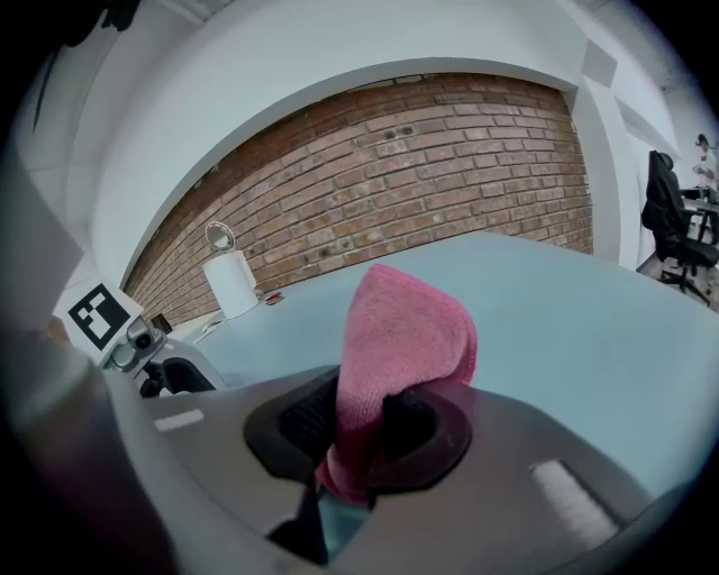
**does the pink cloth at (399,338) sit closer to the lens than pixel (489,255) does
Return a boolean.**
True

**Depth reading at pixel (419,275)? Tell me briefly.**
Close to 35.7 cm.

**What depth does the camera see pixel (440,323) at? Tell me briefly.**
Roughly 8.9 cm.

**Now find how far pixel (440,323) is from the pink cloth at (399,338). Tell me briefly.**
Straight line: 2.6 cm.

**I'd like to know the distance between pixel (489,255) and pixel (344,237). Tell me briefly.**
Best guess: 48.9 cm.

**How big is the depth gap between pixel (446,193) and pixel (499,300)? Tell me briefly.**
Roughly 36.0 cm.

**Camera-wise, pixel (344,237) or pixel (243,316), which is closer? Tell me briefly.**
Looks like pixel (243,316).

